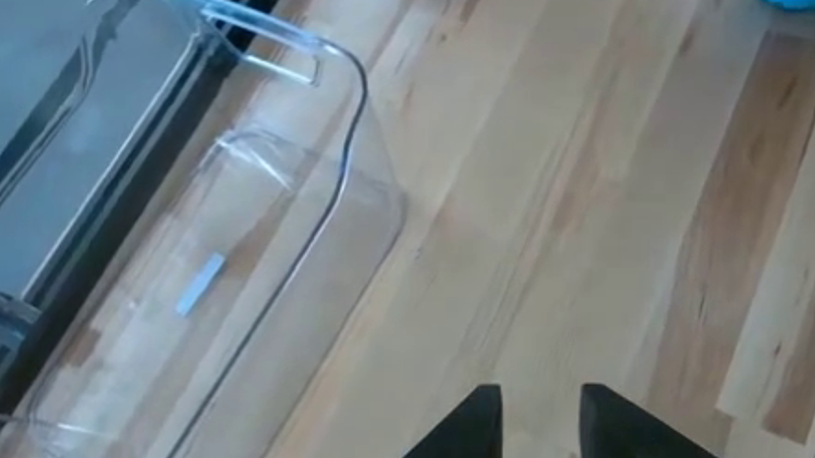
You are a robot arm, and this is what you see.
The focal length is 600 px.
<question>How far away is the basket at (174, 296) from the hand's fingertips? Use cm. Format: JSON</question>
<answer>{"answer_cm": 32}</answer>
